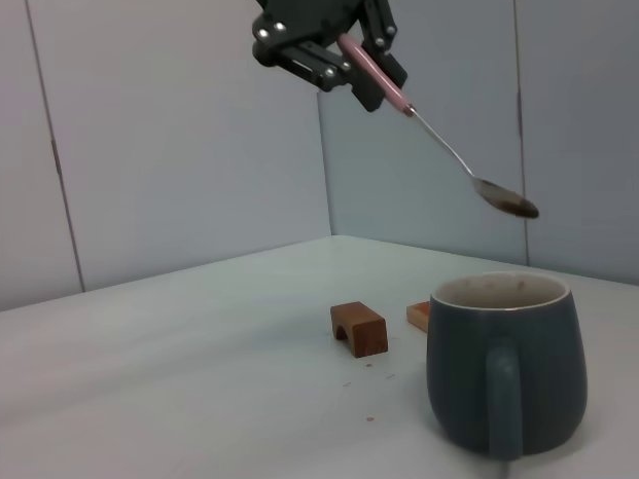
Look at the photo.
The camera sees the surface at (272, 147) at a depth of 0.992 m.
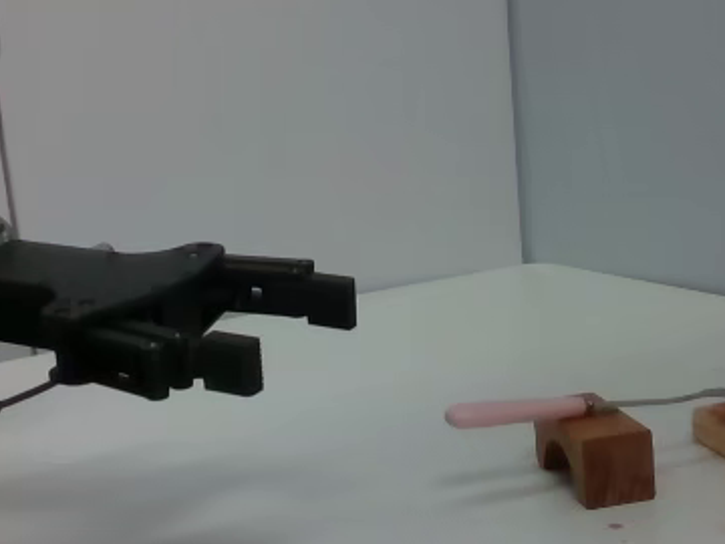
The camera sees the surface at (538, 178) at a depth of 1.000 m.
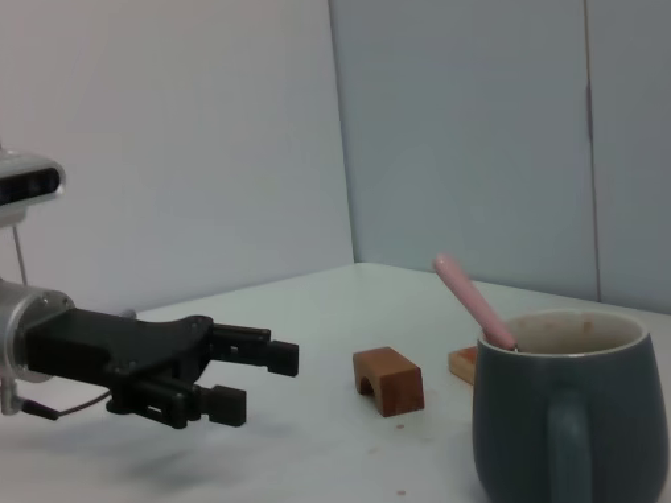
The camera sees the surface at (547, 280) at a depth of 0.799 m.
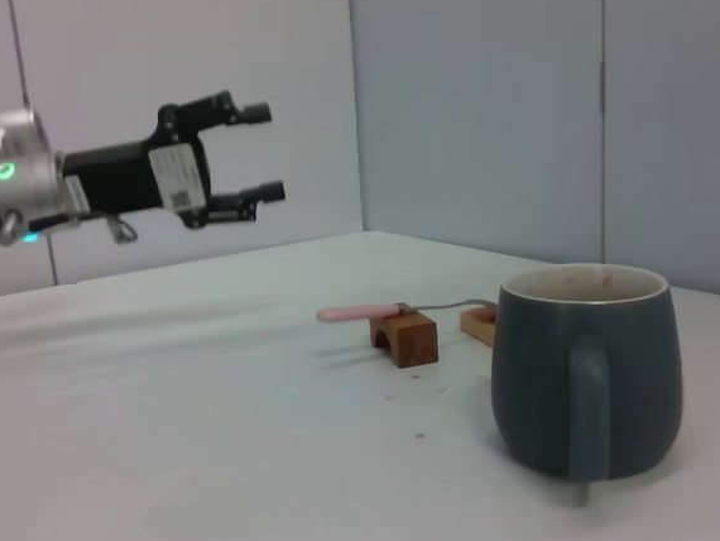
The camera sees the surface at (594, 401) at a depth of 0.318 m.
